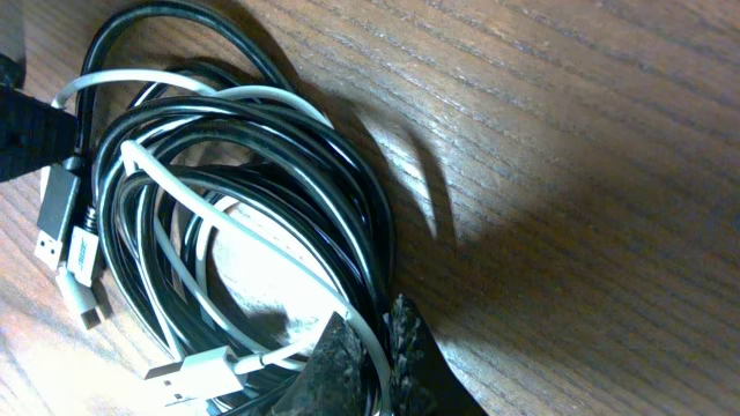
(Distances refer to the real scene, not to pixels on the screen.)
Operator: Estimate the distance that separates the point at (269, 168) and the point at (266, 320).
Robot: 2.0 inches.
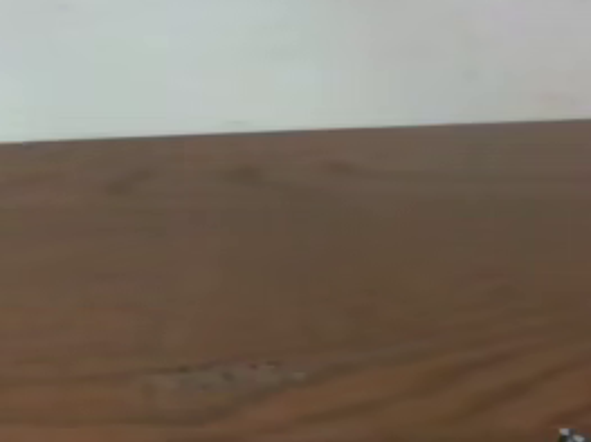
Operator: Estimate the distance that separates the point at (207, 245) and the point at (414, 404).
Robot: 6.6 inches.
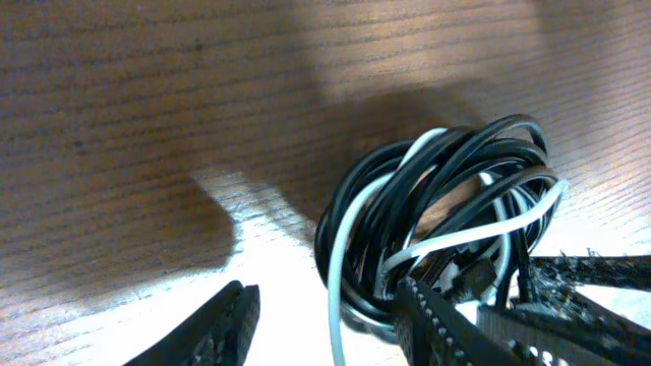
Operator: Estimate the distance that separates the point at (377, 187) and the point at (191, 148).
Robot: 2.3 inches.
